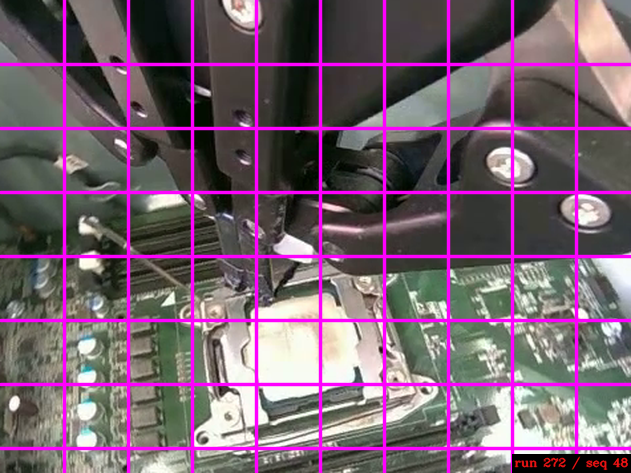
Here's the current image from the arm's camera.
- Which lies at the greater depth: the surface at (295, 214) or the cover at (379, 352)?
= cover at (379, 352)
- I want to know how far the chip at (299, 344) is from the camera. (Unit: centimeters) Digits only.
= 22.4
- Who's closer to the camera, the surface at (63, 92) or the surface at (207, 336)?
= surface at (63, 92)
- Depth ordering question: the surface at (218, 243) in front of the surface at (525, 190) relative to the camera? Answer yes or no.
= no
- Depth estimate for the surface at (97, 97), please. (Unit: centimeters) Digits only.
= 10.4
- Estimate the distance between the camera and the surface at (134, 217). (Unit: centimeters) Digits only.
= 26.9
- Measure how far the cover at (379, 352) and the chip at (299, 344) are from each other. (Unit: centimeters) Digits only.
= 3.4
